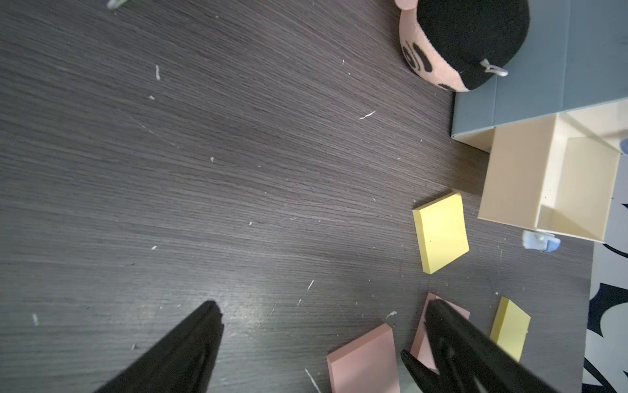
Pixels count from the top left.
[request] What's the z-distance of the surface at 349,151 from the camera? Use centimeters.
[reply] The surface at 349,151 appears at a camera distance of 22.8 centimeters.
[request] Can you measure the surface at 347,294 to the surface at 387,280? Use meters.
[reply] The distance from the surface at 347,294 to the surface at 387,280 is 0.054 meters.
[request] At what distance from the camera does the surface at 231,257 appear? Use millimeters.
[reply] The distance from the camera to the surface at 231,257 is 180 millimeters.
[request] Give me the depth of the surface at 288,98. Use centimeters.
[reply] The distance from the camera to the surface at 288,98 is 20.0 centimeters.
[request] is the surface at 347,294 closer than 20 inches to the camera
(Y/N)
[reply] Y
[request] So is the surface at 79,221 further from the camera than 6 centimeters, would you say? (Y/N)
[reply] Y
